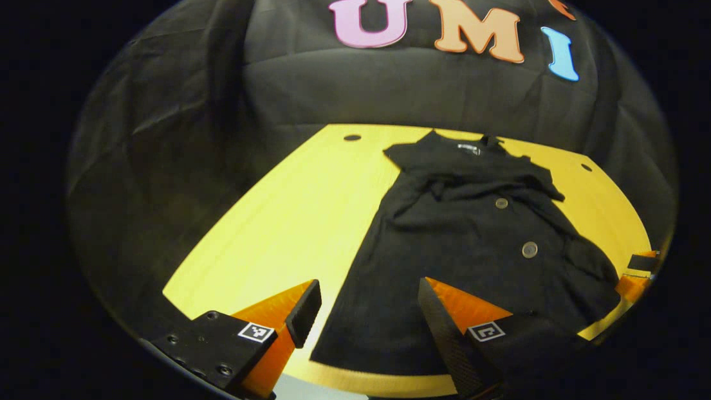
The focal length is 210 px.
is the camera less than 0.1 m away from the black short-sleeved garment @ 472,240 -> no
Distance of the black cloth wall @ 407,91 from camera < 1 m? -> yes
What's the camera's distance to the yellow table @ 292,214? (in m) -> 0.310 m
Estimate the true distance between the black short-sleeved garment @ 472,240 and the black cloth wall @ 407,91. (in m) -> 0.606 m
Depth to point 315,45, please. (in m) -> 0.529 m
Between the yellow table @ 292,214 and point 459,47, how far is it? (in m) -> 0.750 m
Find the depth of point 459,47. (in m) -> 0.424 m
